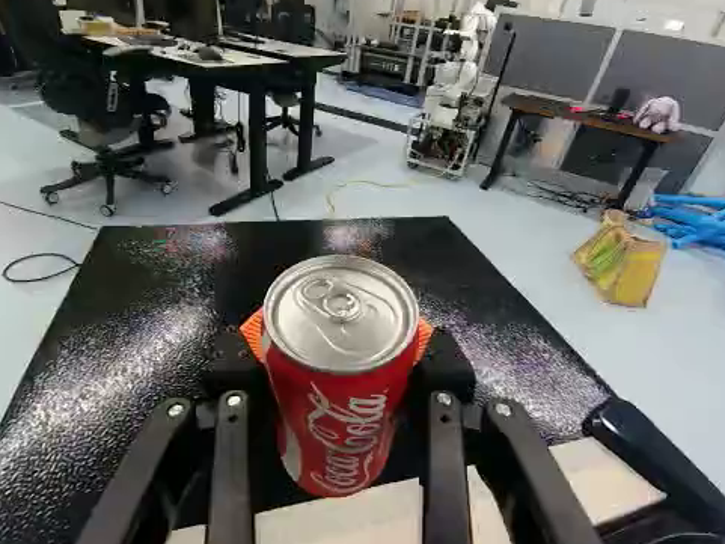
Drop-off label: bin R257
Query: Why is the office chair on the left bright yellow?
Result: The office chair on the left is actually black.
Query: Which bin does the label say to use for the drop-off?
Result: The label says to use bin R257.
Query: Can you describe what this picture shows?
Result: A black gripper holds a red Coca-Cola can over a shiny black surface, with desks, an office chair and equipment in the room behind.
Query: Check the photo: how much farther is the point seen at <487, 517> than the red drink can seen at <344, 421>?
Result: 9.8 cm
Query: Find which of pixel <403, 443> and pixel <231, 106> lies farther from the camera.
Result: pixel <231, 106>
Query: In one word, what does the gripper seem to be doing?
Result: Grasping
